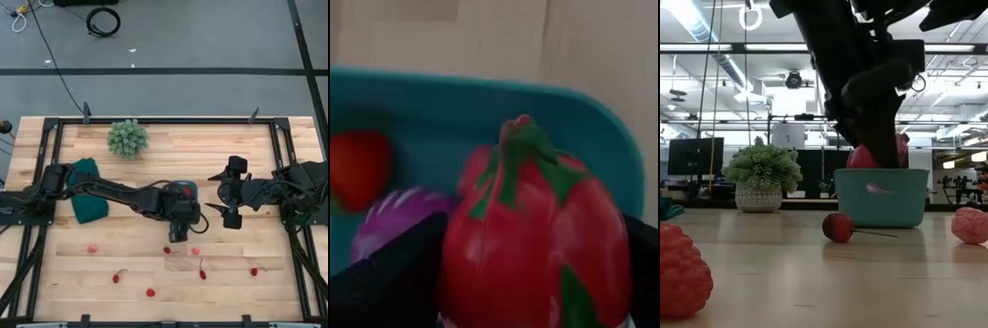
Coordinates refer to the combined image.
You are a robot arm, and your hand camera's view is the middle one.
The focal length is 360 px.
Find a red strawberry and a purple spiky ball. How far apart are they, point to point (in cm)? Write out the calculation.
Red strawberry: at (343, 171), depth ≈ 14.9 cm
Purple spiky ball: at (399, 216), depth ≈ 13.6 cm
Offset across the image ≈ 3.2 cm
Depth offset = 14.9 − 13.6 = 1.3 cm
Distance = √(offset across the image² + depth offset²) = √(3.2² + 1.3²) = 3.5 cm
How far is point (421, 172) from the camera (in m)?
0.169
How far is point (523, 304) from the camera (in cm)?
7.3
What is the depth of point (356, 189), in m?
0.152
